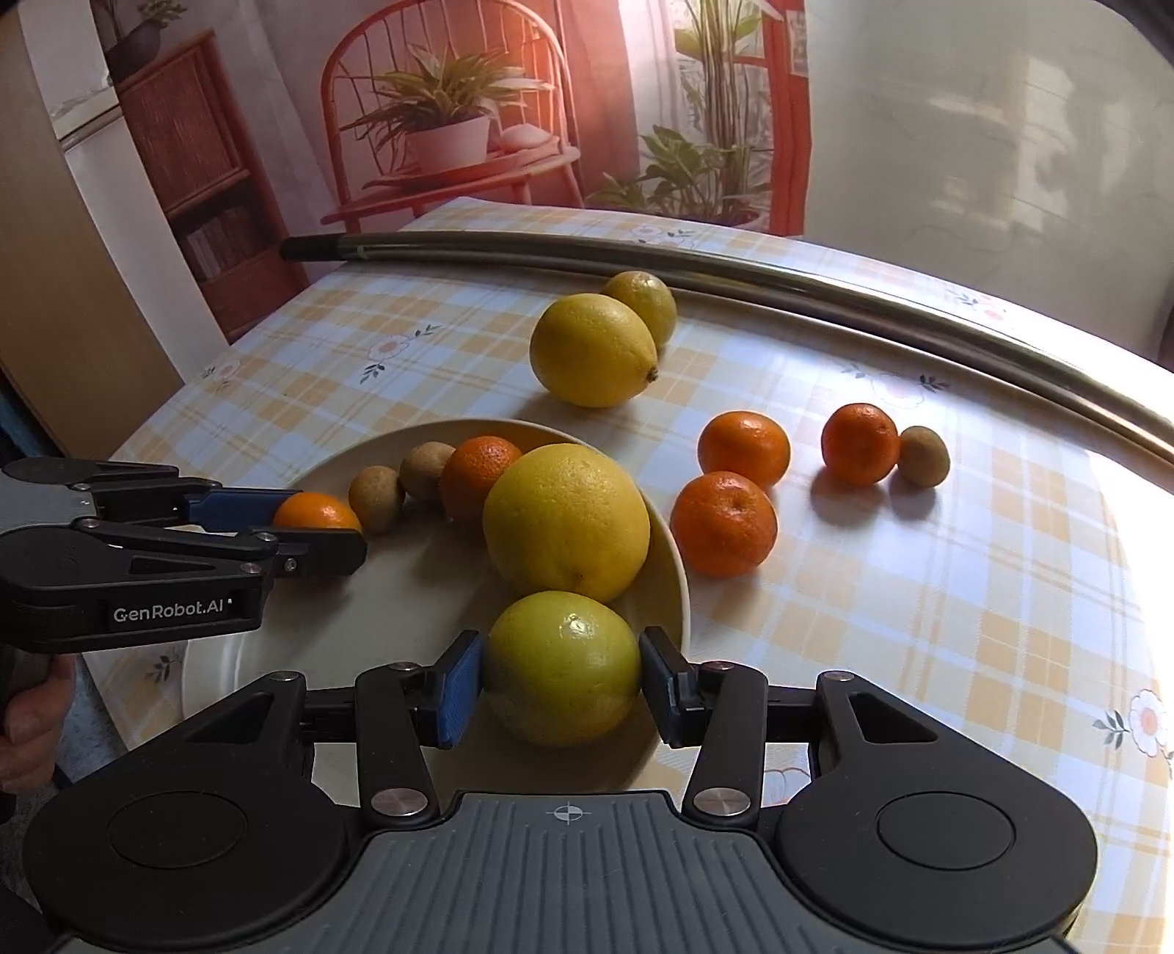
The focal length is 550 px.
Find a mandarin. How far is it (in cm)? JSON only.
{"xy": [723, 521], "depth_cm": 18.4}
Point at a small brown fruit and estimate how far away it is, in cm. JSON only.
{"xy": [923, 461], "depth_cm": 19.9}
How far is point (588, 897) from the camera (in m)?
0.044
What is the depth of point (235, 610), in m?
0.134
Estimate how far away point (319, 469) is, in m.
0.239
